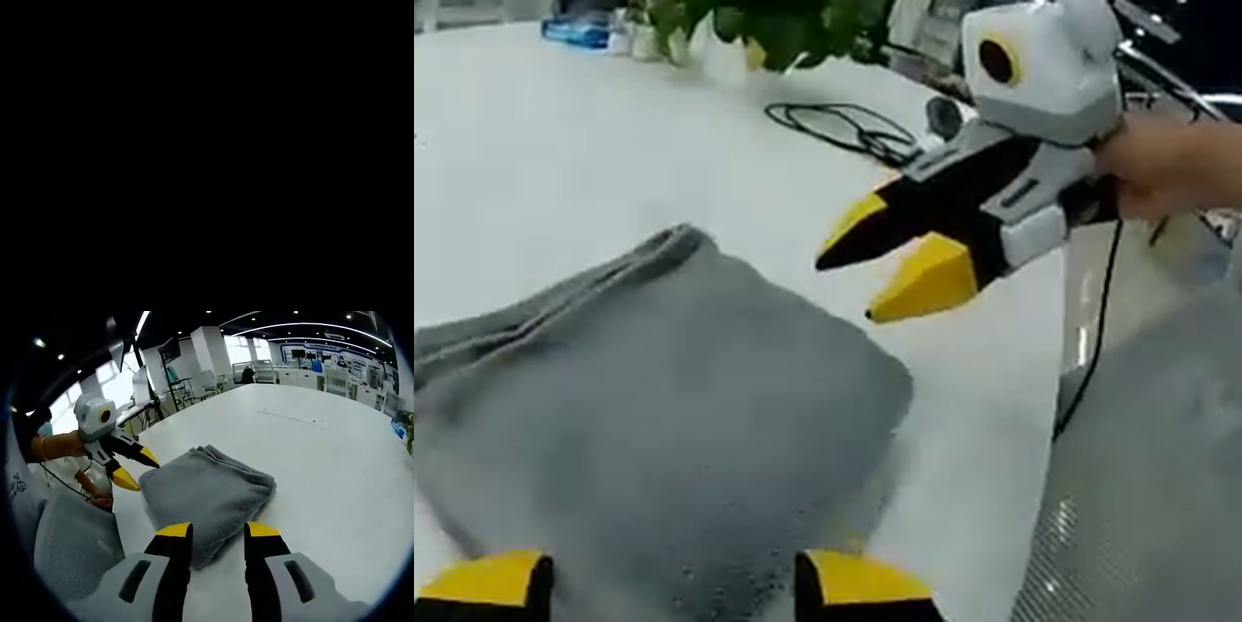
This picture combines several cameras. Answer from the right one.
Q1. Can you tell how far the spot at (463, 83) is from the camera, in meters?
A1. Roughly 0.49 m.

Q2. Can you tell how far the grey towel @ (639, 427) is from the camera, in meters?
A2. Roughly 0.17 m.

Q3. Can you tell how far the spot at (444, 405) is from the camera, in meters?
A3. Roughly 0.14 m.

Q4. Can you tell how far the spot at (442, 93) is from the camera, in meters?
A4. Roughly 0.45 m.

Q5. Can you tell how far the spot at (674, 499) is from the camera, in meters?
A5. Roughly 0.15 m.

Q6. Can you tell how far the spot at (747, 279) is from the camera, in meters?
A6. Roughly 0.26 m.

